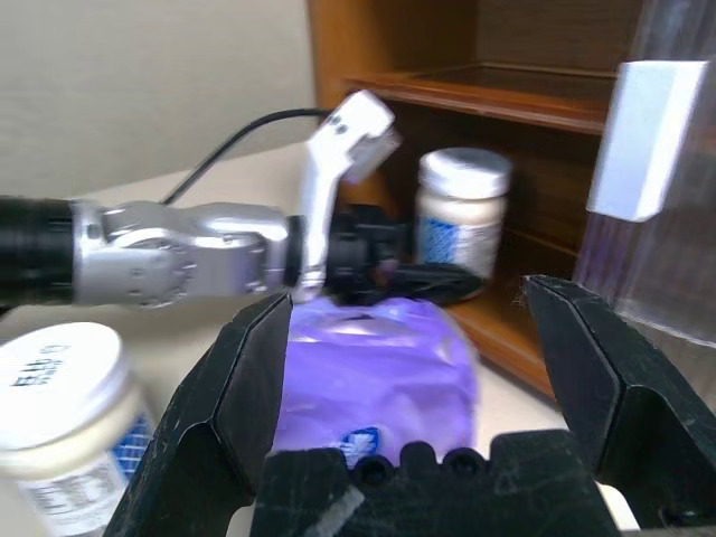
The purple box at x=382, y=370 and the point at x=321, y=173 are 10.7 centimetres apart.
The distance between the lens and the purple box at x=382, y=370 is 18.2 centimetres.
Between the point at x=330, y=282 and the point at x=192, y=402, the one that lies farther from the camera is the point at x=330, y=282.
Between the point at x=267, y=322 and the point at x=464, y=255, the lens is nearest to the point at x=267, y=322.
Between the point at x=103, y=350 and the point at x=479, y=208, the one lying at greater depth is the point at x=479, y=208.
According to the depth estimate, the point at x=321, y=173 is 23.1 centimetres from the camera.
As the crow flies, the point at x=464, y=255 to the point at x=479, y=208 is 3.1 centimetres.
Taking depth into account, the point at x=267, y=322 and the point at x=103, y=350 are 11.9 centimetres apart.
